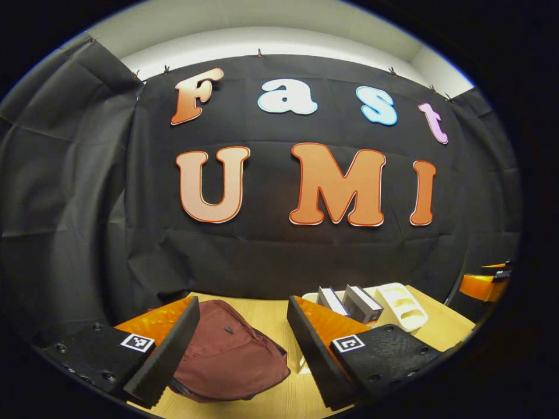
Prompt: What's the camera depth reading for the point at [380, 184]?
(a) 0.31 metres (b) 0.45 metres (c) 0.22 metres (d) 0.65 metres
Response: (d) 0.65 metres

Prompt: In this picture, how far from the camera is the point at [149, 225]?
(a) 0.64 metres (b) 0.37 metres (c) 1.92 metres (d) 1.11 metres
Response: (a) 0.64 metres

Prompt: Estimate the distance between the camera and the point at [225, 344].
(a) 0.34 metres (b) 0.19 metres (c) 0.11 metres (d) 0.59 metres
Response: (a) 0.34 metres

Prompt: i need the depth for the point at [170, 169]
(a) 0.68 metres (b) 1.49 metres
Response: (a) 0.68 metres

